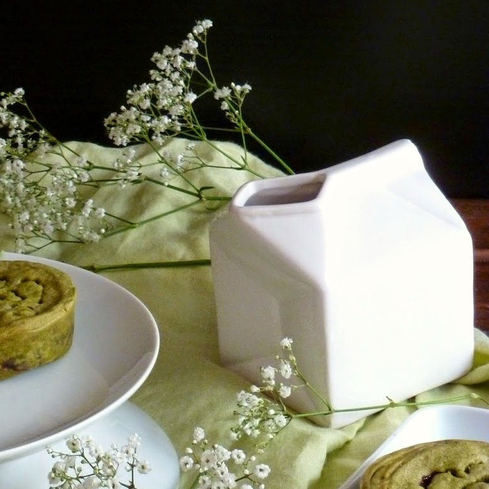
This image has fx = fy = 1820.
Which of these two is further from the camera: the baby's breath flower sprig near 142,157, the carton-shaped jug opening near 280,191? The baby's breath flower sprig
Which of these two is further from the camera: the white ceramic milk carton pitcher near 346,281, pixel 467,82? Pixel 467,82
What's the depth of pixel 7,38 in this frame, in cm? 110.1 centimetres
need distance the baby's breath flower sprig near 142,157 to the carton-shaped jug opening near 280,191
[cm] 17.1 centimetres
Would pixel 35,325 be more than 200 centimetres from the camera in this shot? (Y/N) N
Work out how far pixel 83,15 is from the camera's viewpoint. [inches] 42.7 inches
